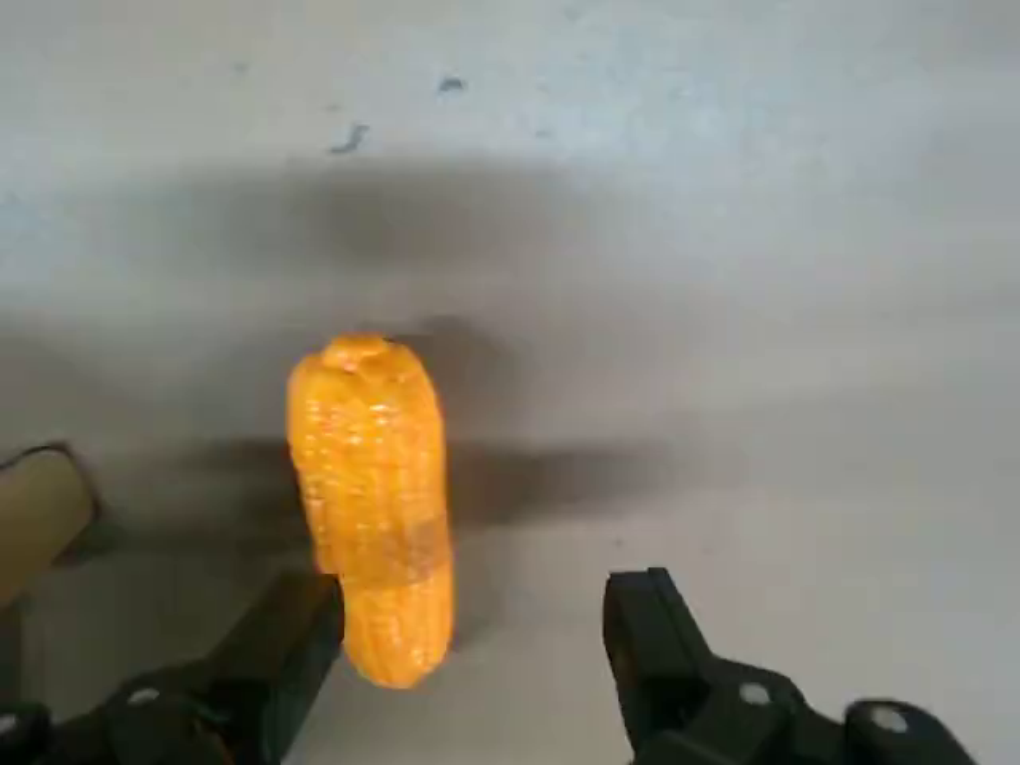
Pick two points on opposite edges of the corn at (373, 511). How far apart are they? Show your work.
Real size ≈ 4.2 cm
Endpoints: (308, 518), (445, 505)
Size in pixels = √((445 − 308)² + (518 − 505)²) = 138 px
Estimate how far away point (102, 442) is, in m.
0.22
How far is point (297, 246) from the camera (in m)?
0.20
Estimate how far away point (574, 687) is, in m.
0.26
